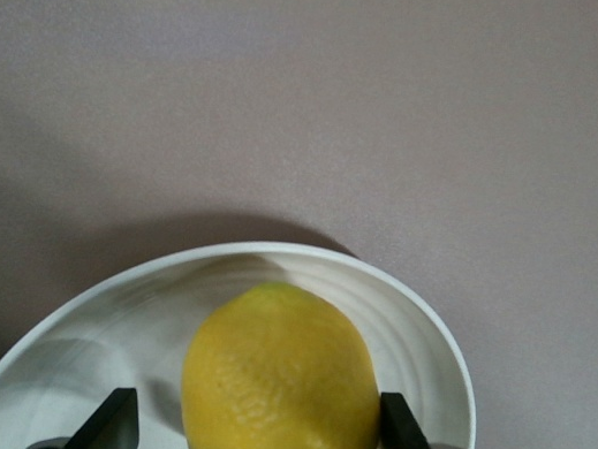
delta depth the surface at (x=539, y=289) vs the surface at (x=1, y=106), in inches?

3.0

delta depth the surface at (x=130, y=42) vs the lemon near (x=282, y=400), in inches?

1.0

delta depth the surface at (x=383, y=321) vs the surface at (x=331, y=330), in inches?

1.6

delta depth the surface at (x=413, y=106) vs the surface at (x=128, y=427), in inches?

1.5

